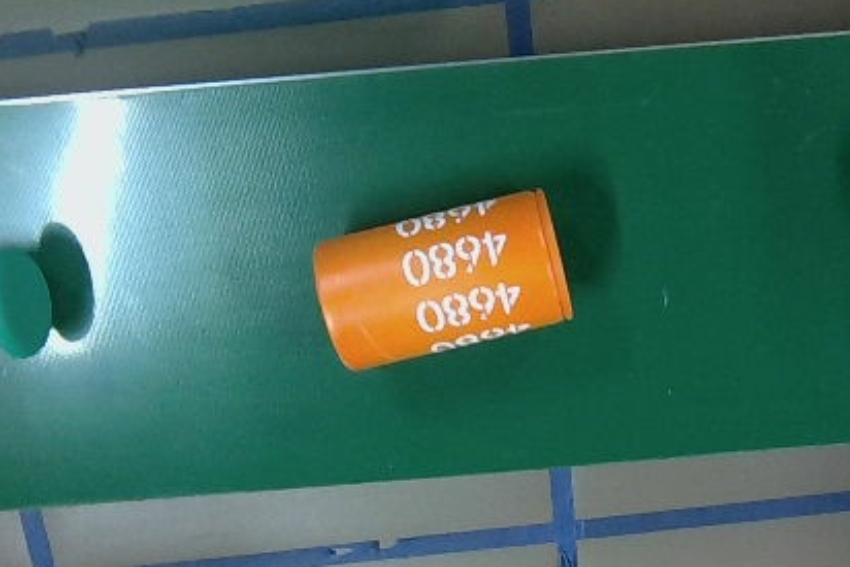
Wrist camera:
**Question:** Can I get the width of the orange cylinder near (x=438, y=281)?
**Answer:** 4.5 cm or so.

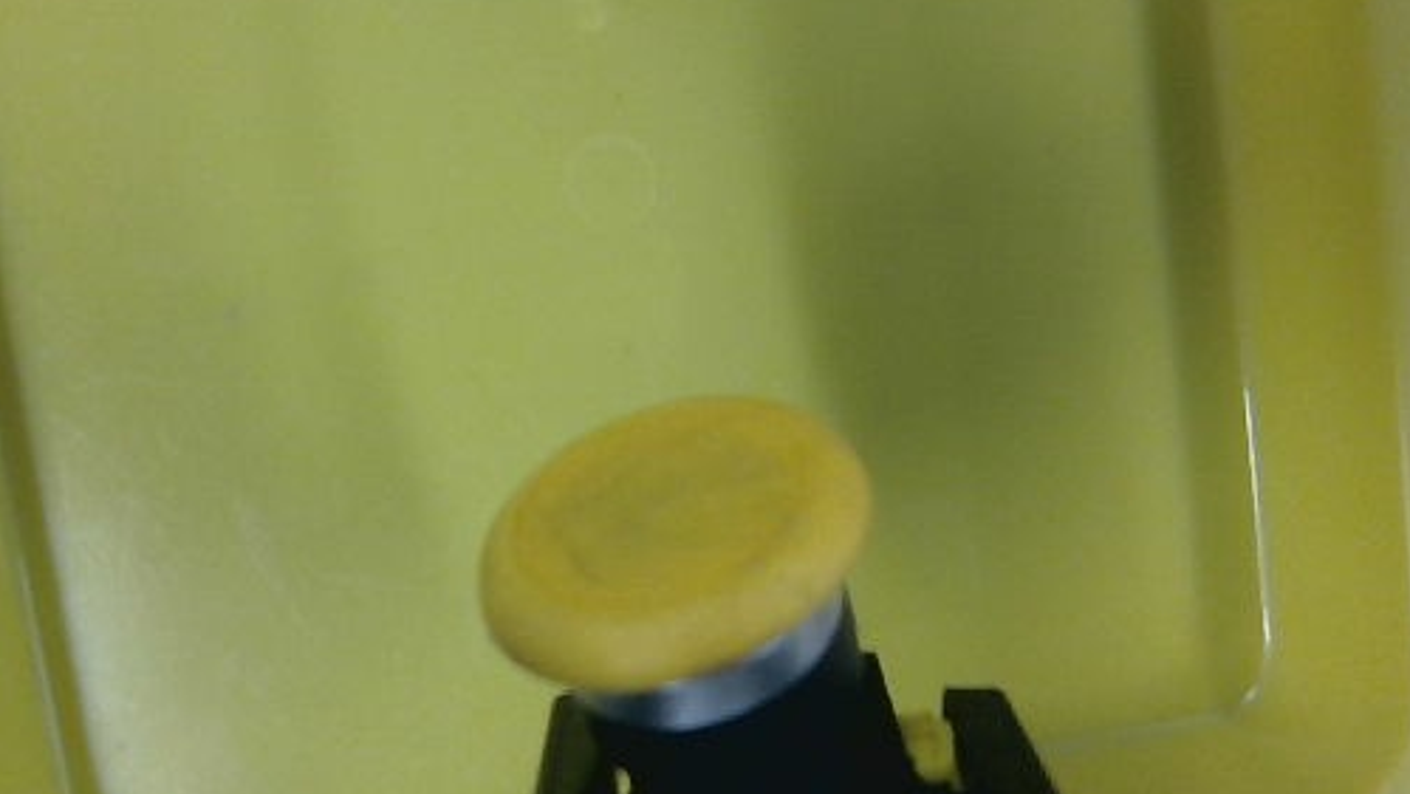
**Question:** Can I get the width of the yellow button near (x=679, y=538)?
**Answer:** 4.5 cm or so.

